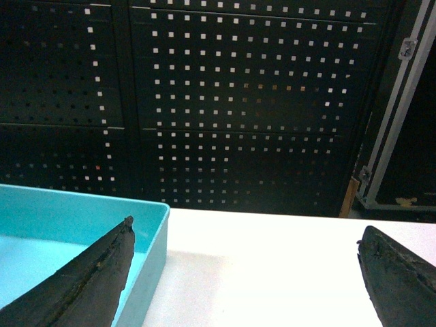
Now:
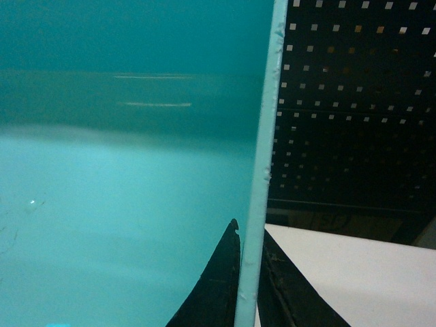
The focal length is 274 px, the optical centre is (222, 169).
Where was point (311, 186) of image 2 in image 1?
[237, 192]
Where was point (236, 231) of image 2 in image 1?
on the gripper
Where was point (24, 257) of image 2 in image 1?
out of view
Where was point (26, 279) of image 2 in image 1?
out of view
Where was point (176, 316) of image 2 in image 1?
on the gripper
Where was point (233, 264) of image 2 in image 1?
on the gripper
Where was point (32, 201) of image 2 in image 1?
out of view
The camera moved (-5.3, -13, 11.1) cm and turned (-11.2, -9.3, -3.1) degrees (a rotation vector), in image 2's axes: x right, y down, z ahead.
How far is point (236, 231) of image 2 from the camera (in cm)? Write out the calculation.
Same point in image 1: it moves with the camera, so can't triangulate
Depth by eye ≈ 9.2 cm
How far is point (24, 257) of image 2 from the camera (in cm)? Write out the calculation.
Same point in image 1: out of view, so can't triangulate
Depth by eye ≈ 17.4 cm
